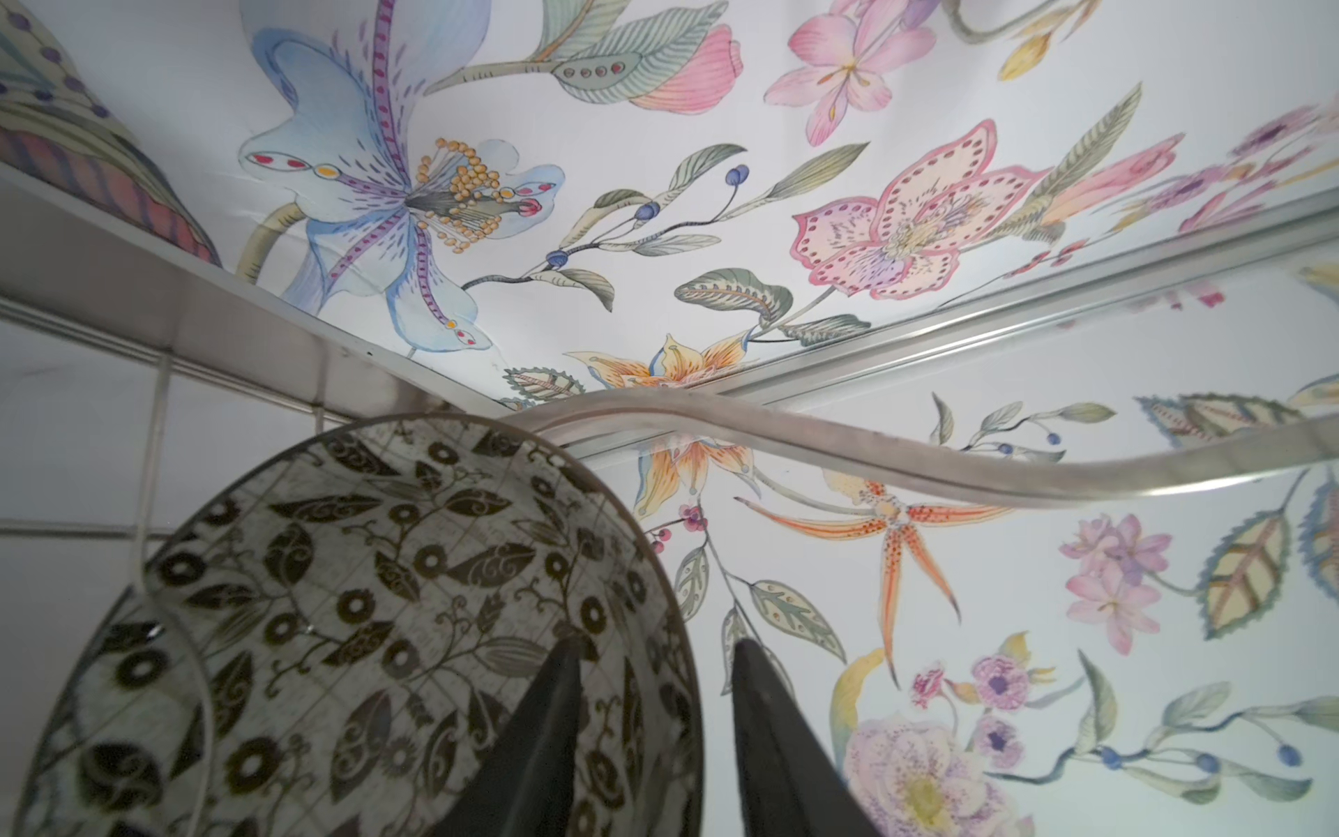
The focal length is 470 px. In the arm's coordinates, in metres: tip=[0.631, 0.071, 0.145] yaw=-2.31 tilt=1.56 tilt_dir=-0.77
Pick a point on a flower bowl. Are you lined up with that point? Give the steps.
Flower bowl: pixel (363, 616)
Where the gripper would land if lowered straight down: (646, 662)
Error right in the picture ≈ -0.009 m
Error up in the picture ≈ 0.026 m
Picture right, in the arm's axes = (cos(yaw), sin(yaw)) = (cos(-2.31), sin(-2.31)) = (-0.674, -0.739)
Picture up, in the arm's axes = (-sin(yaw), cos(yaw)) = (0.739, -0.674)
Move = error right × picture right + error up × picture up = -0.009 × (-0.674, -0.739) + 0.026 × (0.739, -0.674) = (0.025, -0.011) m
New position = tip + move = (0.631, 0.071) + (0.025, -0.011) = (0.656, 0.060) m
Length of the move = √(0.025² + (-0.011)²) = 0.027 m
Lined up (within 0.02 m)? 0.027 ≥ 0.02, so no
